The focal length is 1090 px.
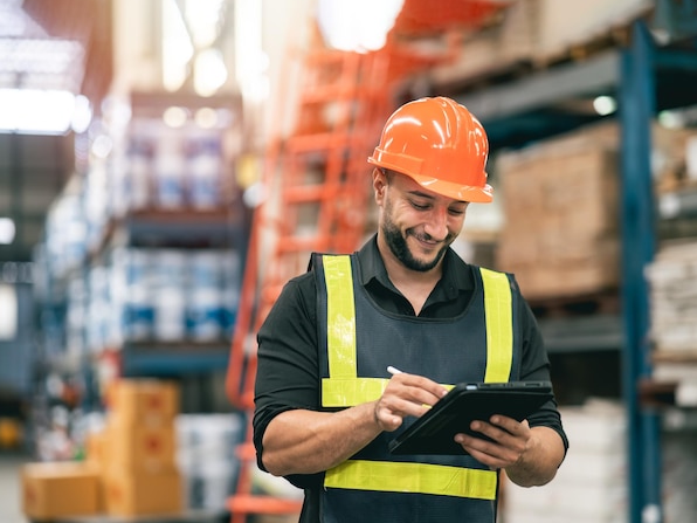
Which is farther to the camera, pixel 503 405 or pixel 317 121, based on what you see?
pixel 317 121

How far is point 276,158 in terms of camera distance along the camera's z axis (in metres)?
7.22

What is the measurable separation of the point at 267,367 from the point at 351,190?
463 cm

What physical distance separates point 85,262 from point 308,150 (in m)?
4.05

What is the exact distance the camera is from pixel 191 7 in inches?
391

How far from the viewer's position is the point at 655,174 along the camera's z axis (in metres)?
5.08

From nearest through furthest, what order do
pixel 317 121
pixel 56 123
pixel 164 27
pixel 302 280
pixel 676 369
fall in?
pixel 302 280 < pixel 676 369 < pixel 317 121 < pixel 164 27 < pixel 56 123

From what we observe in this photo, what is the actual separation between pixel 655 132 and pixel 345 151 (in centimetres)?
236

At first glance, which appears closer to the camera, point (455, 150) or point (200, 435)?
point (455, 150)

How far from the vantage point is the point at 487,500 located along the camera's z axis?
7.37 feet

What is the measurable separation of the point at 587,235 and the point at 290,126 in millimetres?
3349

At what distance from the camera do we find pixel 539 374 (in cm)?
231

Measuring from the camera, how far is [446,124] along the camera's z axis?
2.33 metres

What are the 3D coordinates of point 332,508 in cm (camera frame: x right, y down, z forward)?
(-3, 49, 216)

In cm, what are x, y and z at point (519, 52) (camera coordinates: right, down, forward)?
(85, -104, 541)

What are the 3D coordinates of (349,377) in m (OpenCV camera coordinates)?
(0.00, 0.23, 2.15)

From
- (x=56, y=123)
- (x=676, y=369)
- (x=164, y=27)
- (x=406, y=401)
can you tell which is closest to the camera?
(x=406, y=401)

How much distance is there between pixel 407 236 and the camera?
2.22 meters

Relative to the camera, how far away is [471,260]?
579cm

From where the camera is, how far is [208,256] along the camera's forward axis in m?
7.67

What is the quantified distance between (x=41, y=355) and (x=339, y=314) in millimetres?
15242

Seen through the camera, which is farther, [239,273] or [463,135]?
[239,273]

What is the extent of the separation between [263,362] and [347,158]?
5.11 m
